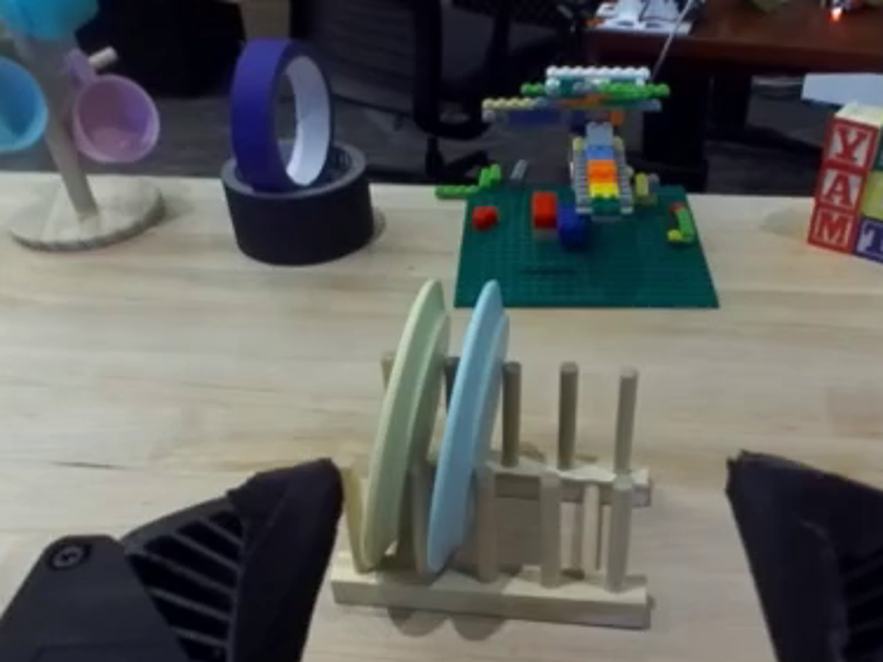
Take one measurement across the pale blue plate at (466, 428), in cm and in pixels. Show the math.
Physical size ≈ 10.7 cm
Edges: (441, 573), (495, 284)
Apparent size = √((495 − 441)² + (573 − 284)²) = 294 px
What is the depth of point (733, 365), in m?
0.476
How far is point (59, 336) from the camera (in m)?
0.496
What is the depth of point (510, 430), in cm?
37.2
